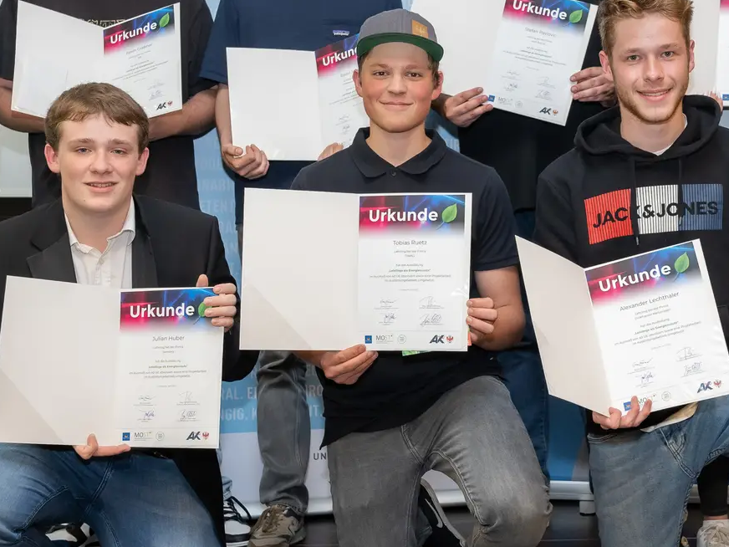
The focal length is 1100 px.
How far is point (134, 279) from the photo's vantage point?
2767 mm

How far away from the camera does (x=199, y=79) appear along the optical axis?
361 centimetres

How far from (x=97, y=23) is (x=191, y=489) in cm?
147

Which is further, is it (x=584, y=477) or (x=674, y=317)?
(x=584, y=477)

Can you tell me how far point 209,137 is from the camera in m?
4.05

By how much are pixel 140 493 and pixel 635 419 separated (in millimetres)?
1254

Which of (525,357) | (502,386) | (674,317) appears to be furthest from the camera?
(525,357)

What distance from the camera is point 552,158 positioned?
3.60 metres

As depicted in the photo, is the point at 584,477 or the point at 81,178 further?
the point at 584,477

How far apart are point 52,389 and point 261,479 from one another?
56.6 inches

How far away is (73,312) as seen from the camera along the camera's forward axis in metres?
2.61

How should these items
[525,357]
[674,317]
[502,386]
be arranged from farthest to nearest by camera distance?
[525,357] > [502,386] > [674,317]

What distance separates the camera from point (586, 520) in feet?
13.1

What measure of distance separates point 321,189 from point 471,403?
687 mm

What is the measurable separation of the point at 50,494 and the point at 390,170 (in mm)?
1152

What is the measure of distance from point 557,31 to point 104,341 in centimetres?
164

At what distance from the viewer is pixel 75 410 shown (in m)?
2.63

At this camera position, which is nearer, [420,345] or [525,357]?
[420,345]

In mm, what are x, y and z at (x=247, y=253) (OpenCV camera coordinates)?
(-275, -51, 2684)

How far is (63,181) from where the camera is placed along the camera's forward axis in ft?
9.39

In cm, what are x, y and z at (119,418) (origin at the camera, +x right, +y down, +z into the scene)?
(-56, 33, 264)

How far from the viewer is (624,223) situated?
2.72 m

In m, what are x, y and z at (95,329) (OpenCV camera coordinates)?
(-0.61, 0.13, 2.62)
